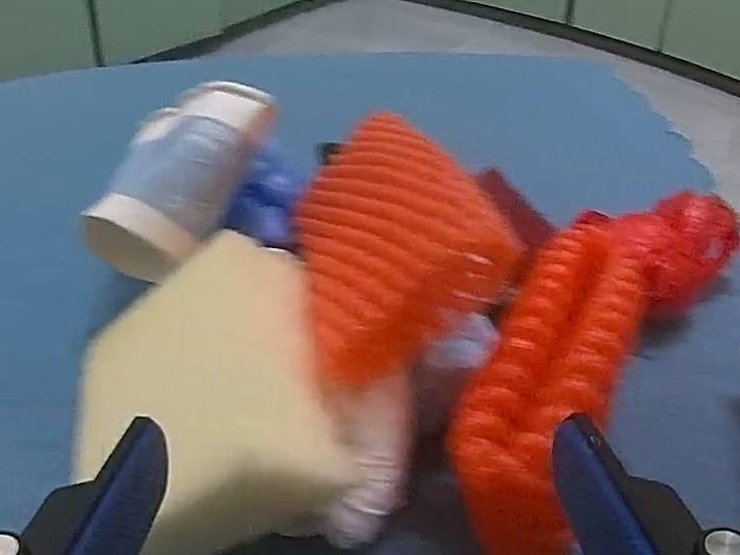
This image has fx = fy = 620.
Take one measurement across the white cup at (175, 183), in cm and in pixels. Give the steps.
True span ≈ 9.2 cm
Opposite edges: (118, 271), (240, 84)
Span in pixels = √((240 − 118)² + (271 − 84)²) = 223 px
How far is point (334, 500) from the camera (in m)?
0.154
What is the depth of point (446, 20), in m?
2.255
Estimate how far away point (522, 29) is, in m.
2.217
